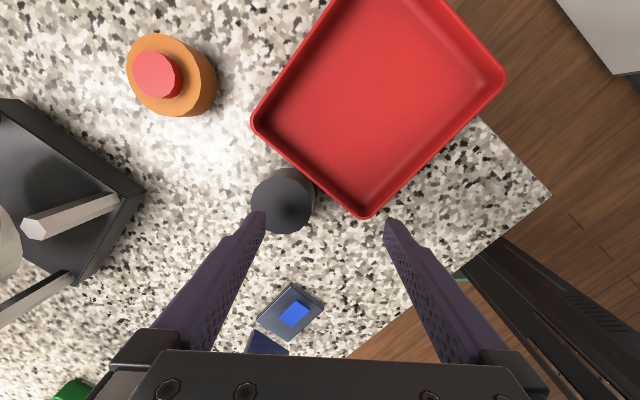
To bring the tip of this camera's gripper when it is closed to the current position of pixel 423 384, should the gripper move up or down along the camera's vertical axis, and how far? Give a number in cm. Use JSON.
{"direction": "down", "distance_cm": 2.1}

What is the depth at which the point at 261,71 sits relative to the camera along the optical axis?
0.186 meters

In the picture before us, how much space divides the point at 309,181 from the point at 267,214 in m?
0.045

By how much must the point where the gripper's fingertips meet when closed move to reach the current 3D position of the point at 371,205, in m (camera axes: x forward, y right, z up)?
(0.037, 0.040, 0.013)

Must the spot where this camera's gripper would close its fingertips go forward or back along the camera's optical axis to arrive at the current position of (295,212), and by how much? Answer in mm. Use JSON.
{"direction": "forward", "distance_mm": 20}

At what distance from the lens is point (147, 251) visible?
0.243 metres

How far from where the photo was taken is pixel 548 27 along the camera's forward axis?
92.3cm

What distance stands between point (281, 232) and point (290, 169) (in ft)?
0.172

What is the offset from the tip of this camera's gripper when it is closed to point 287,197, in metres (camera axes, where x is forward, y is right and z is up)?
(0.016, -0.028, 0.020)

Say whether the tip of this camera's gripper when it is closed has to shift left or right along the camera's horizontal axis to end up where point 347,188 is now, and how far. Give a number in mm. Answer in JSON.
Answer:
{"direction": "right", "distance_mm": 20}

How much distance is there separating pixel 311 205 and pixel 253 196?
0.045 metres

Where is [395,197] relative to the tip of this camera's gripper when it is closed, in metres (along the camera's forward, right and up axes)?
(0.046, 0.063, 0.020)

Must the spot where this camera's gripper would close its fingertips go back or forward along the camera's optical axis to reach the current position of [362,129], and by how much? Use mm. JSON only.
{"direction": "forward", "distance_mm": 26}

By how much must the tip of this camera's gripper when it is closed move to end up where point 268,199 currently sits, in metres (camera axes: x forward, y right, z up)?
(0.018, -0.043, 0.018)

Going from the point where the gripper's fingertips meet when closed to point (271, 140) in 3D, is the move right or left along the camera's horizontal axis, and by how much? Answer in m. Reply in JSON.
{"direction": "left", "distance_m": 0.040}

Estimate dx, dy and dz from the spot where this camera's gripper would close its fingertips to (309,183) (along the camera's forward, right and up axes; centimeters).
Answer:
(3.4, -1.2, 3.2)

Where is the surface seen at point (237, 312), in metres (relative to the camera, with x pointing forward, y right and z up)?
(0.263, -0.089, -0.122)

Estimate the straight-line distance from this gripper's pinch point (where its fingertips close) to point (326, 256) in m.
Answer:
0.078

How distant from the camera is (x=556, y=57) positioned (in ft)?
3.128

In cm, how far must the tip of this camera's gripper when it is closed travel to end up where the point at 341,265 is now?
8.6
